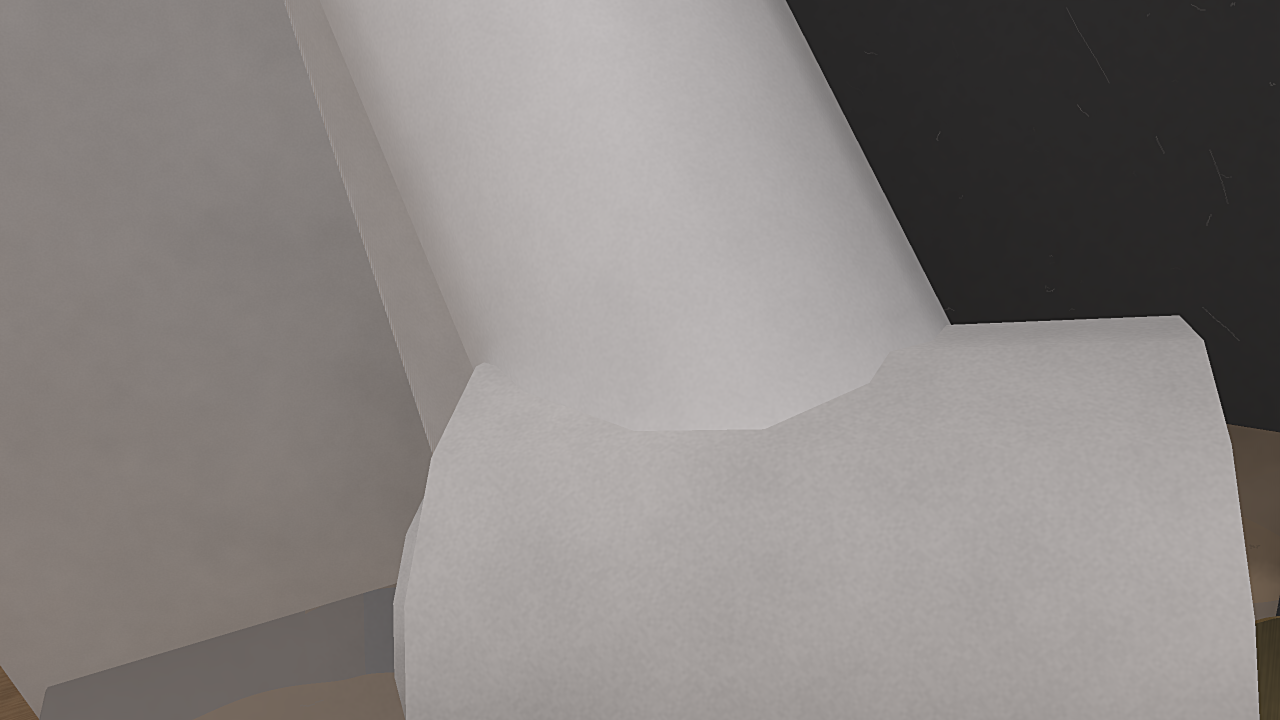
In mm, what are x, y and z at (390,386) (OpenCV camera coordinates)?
(-105, 11, 532)

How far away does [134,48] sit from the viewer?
0.435 m

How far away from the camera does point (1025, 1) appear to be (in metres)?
0.387

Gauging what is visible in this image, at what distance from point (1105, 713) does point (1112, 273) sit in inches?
11.95

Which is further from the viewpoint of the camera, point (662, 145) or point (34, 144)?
point (34, 144)

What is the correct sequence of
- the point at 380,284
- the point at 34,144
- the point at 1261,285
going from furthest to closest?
the point at 34,144
the point at 1261,285
the point at 380,284

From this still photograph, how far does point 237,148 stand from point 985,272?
0.275 metres

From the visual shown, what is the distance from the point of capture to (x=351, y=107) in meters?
0.295

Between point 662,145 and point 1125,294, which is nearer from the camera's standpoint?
point 662,145

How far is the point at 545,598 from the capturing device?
0.172 meters

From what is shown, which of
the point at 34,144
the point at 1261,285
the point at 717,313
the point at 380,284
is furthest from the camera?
the point at 34,144

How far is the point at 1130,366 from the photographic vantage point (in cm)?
17.4

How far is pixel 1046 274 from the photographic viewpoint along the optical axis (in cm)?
44.0

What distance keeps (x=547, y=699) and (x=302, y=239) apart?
1.148ft

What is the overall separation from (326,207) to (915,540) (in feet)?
1.195

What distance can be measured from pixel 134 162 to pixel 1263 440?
48.2 centimetres

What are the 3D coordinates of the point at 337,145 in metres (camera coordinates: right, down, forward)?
(-0.074, -0.052, 0.308)

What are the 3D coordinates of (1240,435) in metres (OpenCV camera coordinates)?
(0.268, 0.034, 0.565)

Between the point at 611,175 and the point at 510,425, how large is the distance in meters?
0.040

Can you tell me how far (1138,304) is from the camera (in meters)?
0.430

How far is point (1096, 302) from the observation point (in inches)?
17.23

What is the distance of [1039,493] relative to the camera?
16.1 centimetres
